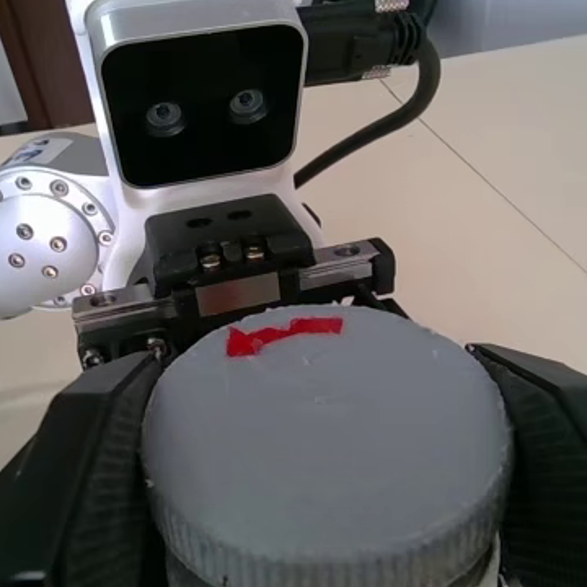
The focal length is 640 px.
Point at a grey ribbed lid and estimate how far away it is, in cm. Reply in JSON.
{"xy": [328, 472], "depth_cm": 7.4}
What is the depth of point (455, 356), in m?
0.088
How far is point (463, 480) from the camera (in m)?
0.072
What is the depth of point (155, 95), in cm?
13.0
